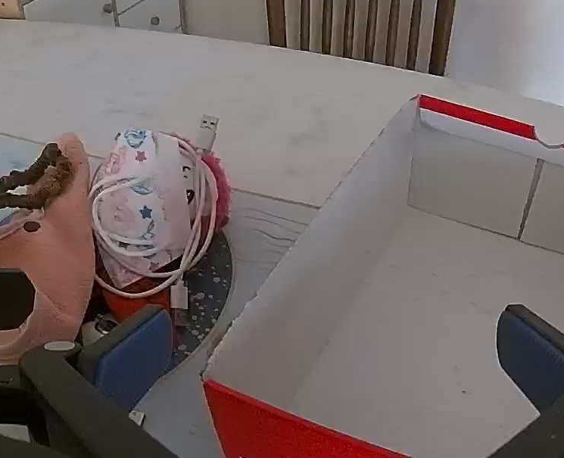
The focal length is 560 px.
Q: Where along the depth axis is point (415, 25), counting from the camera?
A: 116.7cm
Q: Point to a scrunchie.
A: (29, 176)
